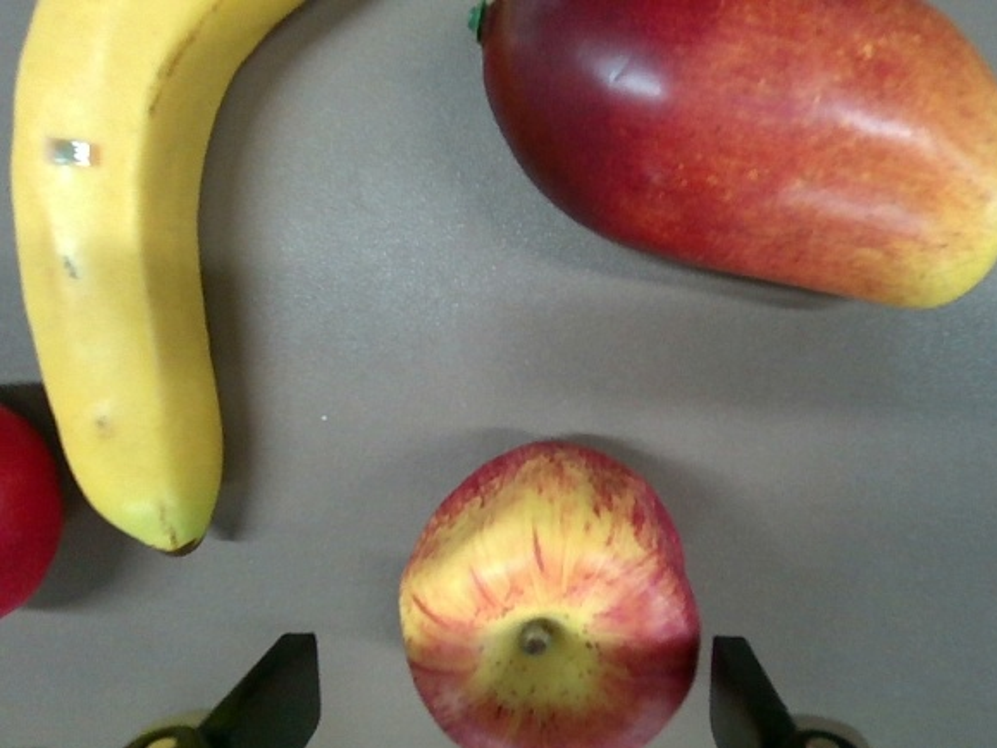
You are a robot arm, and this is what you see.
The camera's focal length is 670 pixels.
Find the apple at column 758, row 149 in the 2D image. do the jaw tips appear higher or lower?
In the 2D image, the jaw tips appear lower than the apple at column 758, row 149.

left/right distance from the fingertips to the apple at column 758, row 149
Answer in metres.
Close to 0.048 metres to the right.

